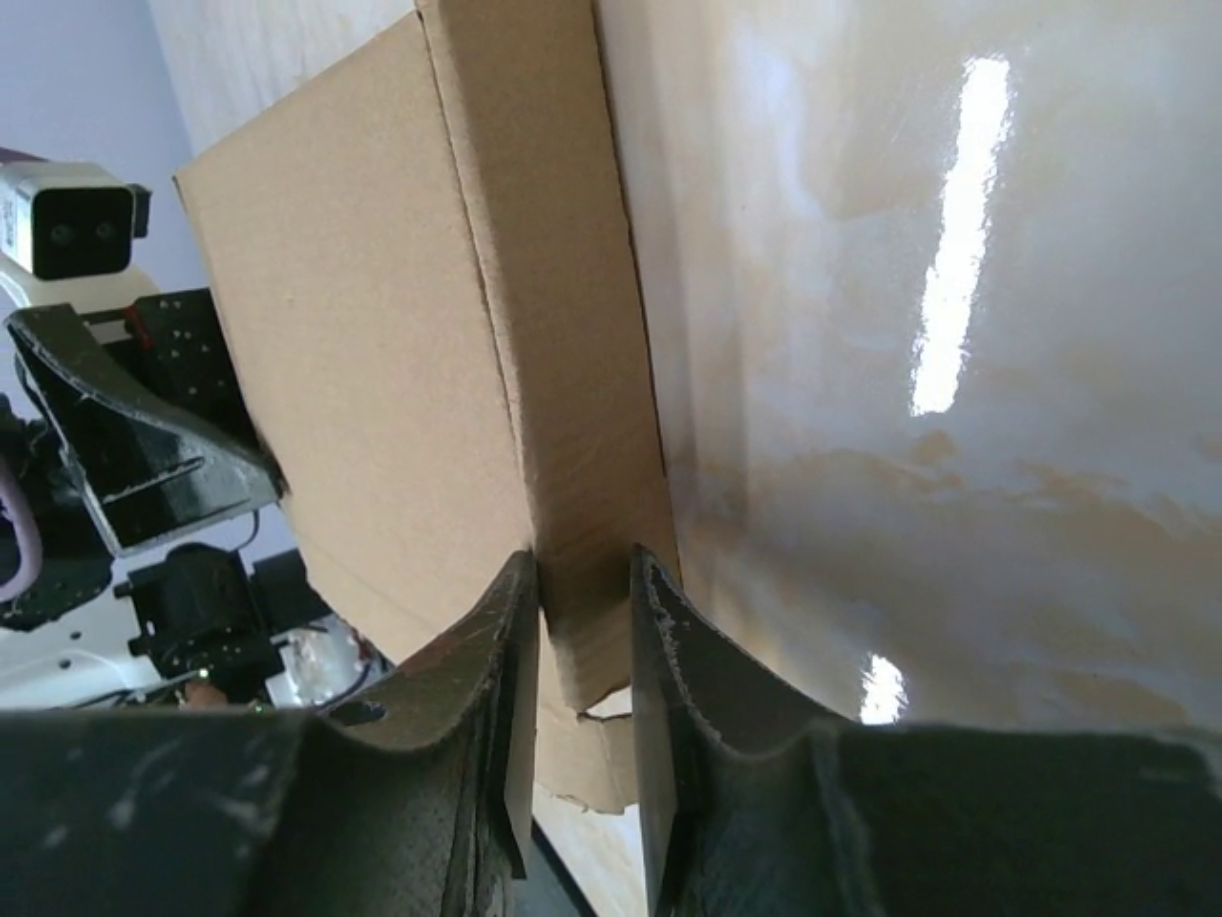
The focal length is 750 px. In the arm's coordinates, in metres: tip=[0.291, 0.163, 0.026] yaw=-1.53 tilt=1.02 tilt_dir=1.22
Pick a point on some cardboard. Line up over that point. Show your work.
Cardboard: pixel (413, 224)
Where the gripper would land: (592, 566)
Error right in the image ≈ -0.042 m
Error up in the image ≈ 0.060 m
Image right, in the arm's axes = (cos(yaw), sin(yaw)) = (cos(-1.53), sin(-1.53)) = (0.041, -0.999)
Image up, in the arm's axes = (-sin(yaw), cos(yaw)) = (0.999, 0.041)
Move = error right × image right + error up × image up = -0.042 × (0.041, -0.999) + 0.060 × (0.999, 0.041) = (0.058, 0.044) m
New position = tip + move = (0.291, 0.163) + (0.058, 0.044) = (0.349, 0.207) m
Distance to move = √(0.058² + 0.044²) = 0.073 m
Lined up before the move (within 0.02 m)? 0.073 ≥ 0.02, so no
